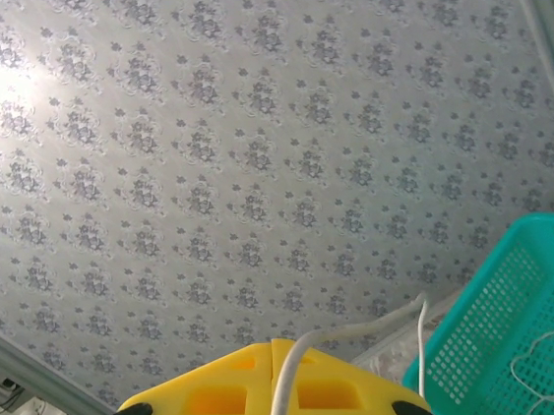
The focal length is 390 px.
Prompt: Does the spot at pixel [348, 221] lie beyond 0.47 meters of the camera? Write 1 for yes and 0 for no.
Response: 1

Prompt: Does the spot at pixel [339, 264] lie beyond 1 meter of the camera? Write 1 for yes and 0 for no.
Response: 0

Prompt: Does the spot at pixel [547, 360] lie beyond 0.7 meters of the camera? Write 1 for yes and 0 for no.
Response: 0

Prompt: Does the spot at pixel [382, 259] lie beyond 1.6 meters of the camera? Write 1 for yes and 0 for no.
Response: 0

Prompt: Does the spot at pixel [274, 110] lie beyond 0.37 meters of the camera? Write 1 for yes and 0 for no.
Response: 1

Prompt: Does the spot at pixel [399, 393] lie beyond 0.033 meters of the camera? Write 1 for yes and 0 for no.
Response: 1

